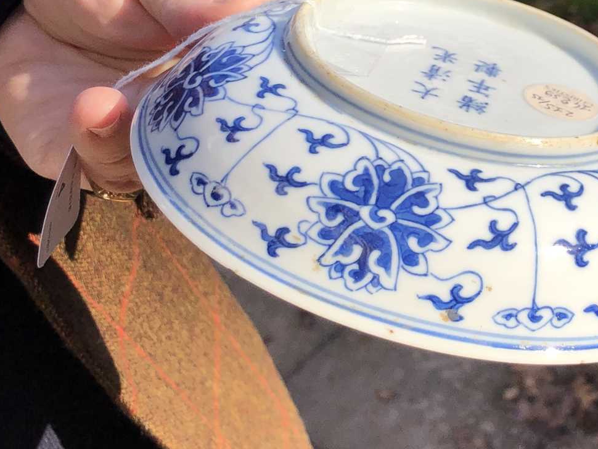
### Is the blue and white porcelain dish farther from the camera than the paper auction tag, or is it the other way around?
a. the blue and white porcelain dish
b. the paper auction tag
b

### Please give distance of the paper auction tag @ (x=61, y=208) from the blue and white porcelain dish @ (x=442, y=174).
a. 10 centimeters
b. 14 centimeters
b

